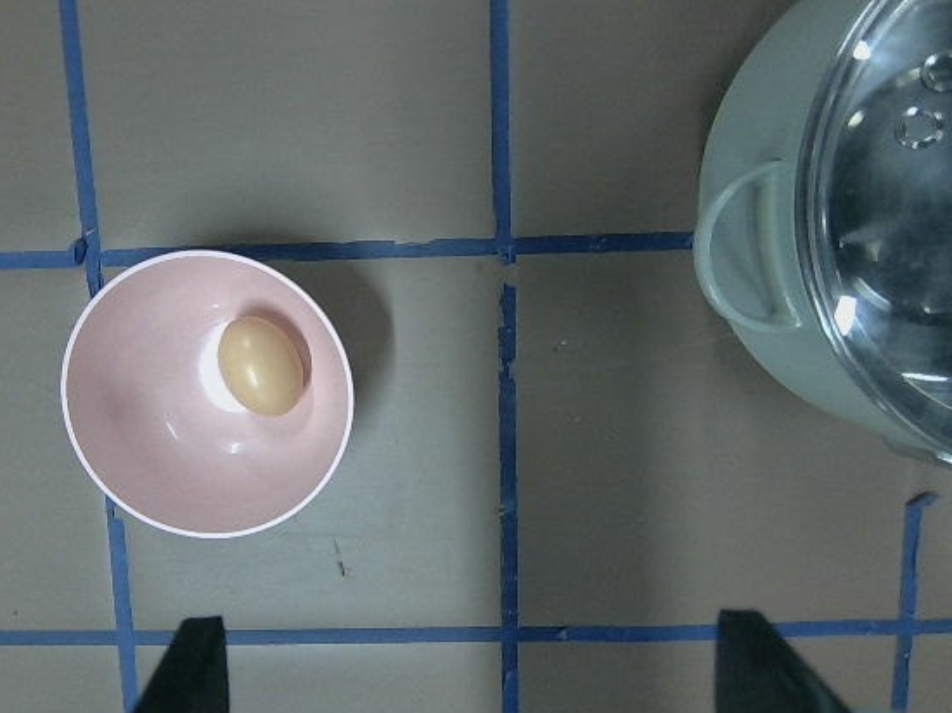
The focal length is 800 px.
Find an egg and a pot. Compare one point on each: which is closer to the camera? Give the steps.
Egg: at (257, 353), depth ≈ 44.0 cm
Pot: at (823, 236), depth ≈ 32.2 cm
Comparison: 32.2 < 44.0
Closer to the camera: pot
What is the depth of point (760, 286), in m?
0.349
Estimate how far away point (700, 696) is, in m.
0.496
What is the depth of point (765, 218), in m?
0.337
